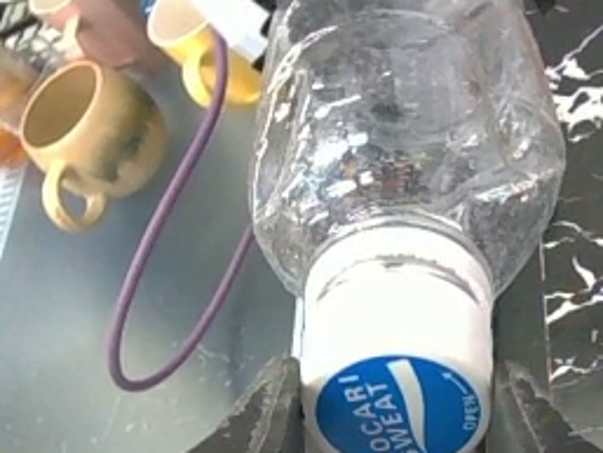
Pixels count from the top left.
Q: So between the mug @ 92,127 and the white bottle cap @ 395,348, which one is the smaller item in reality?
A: The white bottle cap
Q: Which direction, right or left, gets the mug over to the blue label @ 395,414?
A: Right
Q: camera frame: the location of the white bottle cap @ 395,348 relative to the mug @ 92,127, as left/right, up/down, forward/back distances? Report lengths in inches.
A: Right 9.3 inches, down 4.2 inches, back 21.9 inches
